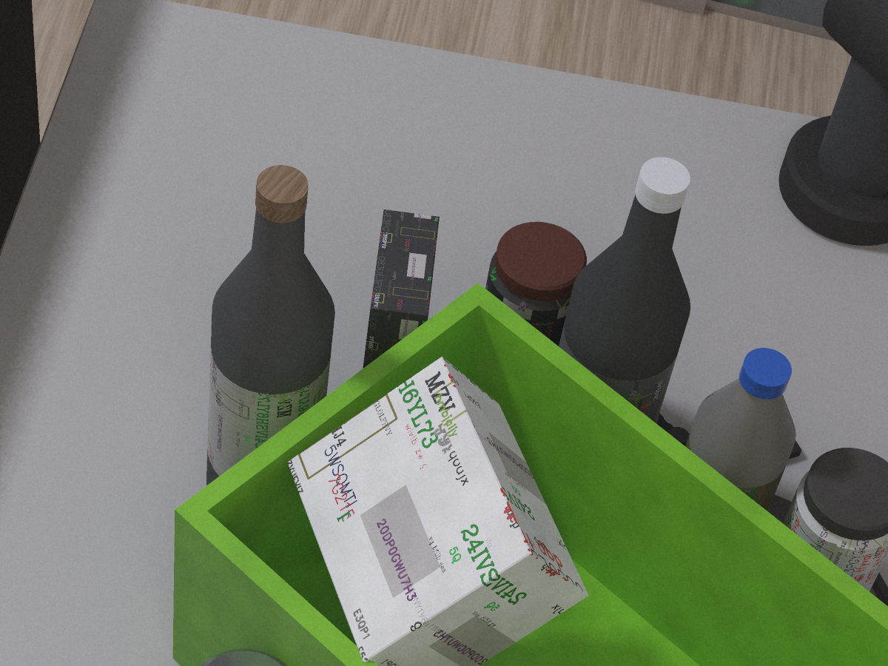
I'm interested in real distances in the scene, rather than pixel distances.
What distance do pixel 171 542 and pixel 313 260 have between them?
27.0 centimetres

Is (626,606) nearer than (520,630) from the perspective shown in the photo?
No

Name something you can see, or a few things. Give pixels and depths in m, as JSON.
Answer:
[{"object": "bottle", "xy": [268, 329], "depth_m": 1.280}]

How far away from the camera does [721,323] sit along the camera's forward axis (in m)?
1.59

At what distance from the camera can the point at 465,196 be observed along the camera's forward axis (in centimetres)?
164.5

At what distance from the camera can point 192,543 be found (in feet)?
4.07

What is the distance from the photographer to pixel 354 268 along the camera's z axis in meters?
1.59

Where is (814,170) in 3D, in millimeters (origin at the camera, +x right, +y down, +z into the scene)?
(289, -127, 1653)

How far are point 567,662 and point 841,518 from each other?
20.8 cm

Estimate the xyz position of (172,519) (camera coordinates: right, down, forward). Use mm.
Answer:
(-183, 125, 1430)

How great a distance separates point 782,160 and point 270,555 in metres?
0.59

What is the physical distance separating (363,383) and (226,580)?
0.15 m

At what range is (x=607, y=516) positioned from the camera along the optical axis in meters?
1.38

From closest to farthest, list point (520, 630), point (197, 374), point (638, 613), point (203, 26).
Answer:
point (520, 630)
point (638, 613)
point (197, 374)
point (203, 26)

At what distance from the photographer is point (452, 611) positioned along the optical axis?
1173 millimetres

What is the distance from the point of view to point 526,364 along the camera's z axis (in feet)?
4.43

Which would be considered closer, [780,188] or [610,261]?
[610,261]

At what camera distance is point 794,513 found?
1347mm
